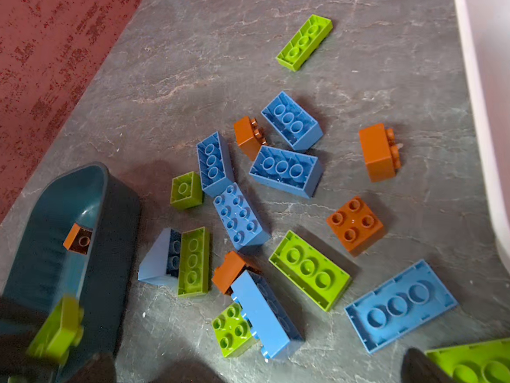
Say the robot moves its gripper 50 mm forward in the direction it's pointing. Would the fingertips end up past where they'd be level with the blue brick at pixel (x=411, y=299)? No.
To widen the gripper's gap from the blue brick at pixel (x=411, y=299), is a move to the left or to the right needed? Left.
